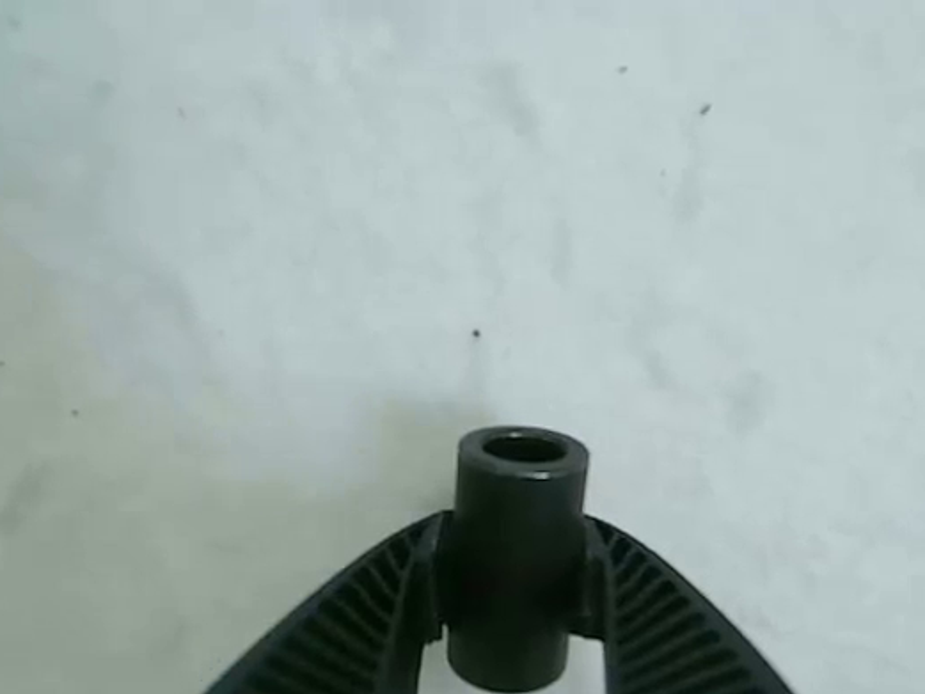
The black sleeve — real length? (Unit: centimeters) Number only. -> 4.0
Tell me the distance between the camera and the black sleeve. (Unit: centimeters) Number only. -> 10.9
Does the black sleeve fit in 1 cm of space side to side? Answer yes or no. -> No.
